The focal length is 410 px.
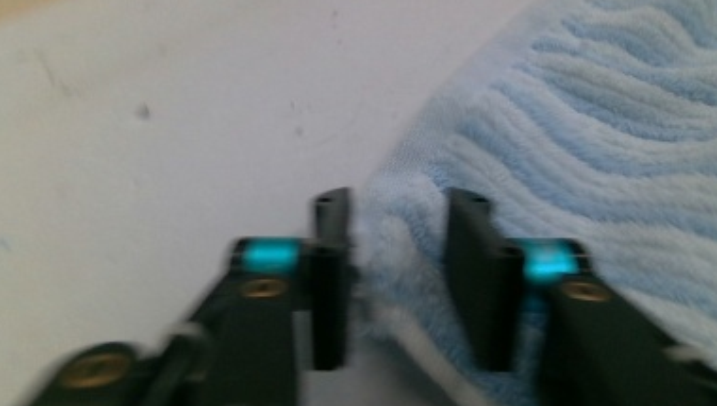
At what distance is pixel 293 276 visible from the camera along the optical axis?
0.07m

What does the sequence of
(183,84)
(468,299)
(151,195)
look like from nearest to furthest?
(468,299)
(151,195)
(183,84)

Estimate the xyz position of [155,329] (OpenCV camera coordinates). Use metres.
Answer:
(-0.054, 0.034, 0.108)

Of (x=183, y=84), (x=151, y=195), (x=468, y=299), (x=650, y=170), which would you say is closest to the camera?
(x=468, y=299)

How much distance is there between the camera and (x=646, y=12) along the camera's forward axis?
14.6 cm

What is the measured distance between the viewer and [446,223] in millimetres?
93

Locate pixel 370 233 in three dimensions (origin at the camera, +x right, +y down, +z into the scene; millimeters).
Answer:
(3, 7, 99)

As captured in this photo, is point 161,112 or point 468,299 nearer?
point 468,299

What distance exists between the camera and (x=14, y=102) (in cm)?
15.5

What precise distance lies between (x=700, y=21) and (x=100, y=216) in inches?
8.36

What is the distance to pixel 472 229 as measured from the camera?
0.263 feet

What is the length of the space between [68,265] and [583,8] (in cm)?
20.1

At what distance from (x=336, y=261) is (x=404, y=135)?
69mm

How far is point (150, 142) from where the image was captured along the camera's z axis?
14.0 centimetres

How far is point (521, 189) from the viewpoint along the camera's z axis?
0.10 m

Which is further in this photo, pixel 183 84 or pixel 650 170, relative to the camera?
pixel 183 84

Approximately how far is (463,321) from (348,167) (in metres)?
0.06

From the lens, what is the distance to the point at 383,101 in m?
0.14

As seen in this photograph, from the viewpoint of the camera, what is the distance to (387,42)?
15.9 centimetres

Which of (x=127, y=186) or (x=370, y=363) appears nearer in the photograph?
(x=370, y=363)

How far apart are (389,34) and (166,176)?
9.8cm

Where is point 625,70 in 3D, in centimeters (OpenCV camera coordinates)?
(8.6, -4.3, 13.1)

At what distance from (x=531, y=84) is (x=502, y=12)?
50 millimetres
